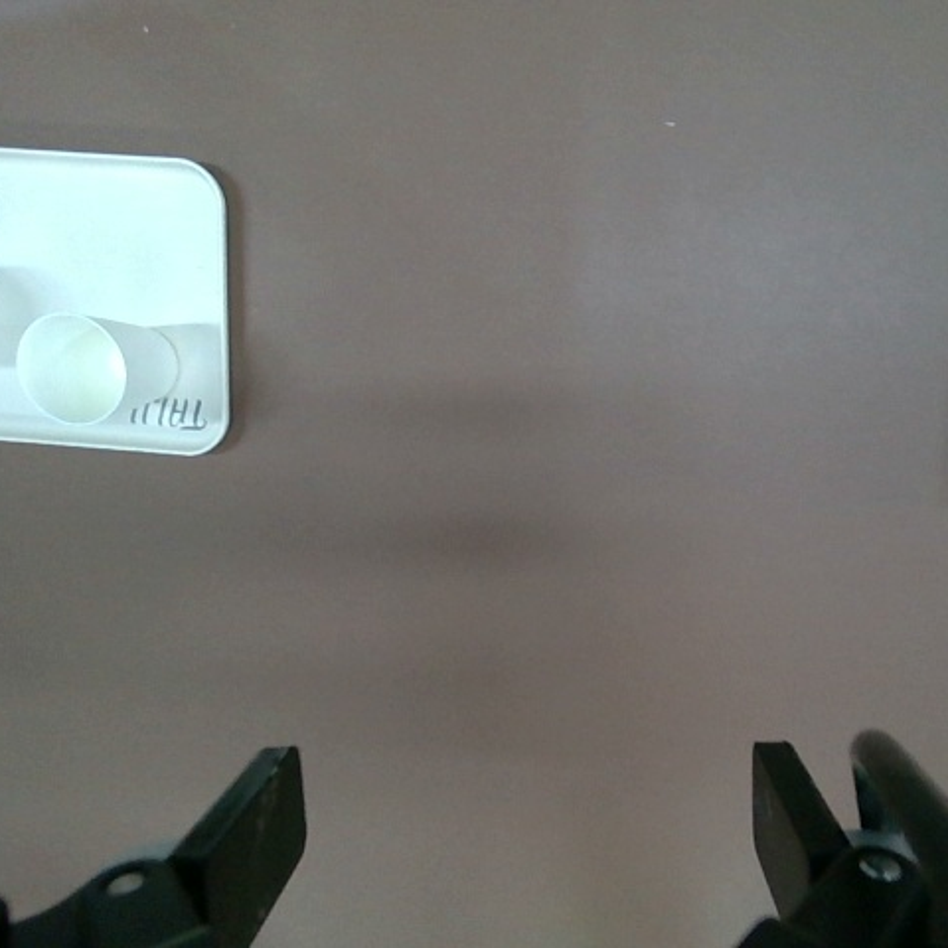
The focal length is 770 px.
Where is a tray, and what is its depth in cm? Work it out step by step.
Position in the image: (48, 232)
Edge pixels: (84, 155), (84, 445)
Apparent span = 445 - 155 = 290 px
Real span ≈ 22.0 cm
Distance from the camera = focal length * real span / apparent span = 770 * 22.0 / 290 = 58.4 cm
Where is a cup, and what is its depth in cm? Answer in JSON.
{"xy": [83, 366], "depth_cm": 55.3}
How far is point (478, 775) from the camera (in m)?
0.640
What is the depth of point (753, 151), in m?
0.533
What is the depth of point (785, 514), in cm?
58.1
